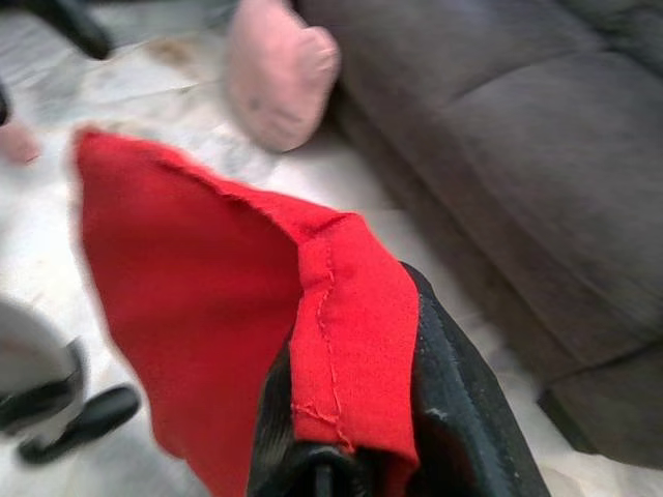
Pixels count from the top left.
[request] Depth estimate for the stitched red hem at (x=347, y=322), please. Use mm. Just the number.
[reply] 61
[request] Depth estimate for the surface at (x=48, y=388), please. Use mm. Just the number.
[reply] 410
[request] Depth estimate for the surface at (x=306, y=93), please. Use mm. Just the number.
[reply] 968
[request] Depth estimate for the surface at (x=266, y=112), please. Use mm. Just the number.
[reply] 1035
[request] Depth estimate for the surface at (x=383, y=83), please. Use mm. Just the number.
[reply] 871
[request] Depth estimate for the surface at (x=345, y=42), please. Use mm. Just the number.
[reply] 914
